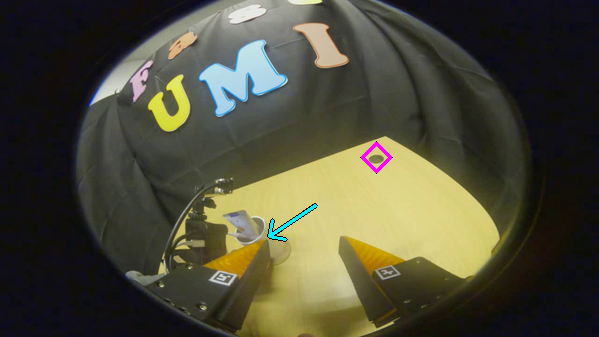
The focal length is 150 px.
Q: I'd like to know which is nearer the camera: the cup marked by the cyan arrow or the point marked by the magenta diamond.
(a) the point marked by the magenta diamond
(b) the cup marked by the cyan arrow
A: b
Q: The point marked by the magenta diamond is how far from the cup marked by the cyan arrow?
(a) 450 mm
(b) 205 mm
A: a
